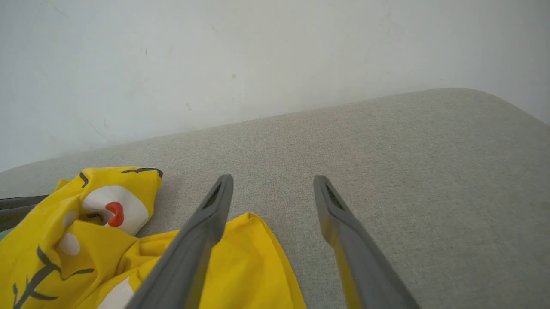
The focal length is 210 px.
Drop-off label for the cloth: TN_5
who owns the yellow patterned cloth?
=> Can't tell who owns it from the photo.
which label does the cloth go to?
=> TN_5
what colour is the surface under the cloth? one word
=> Grey
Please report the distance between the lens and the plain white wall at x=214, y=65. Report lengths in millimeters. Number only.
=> 423
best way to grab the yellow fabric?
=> Pinch a raised fold between the fingers and lift slowly so it doesn't snag.
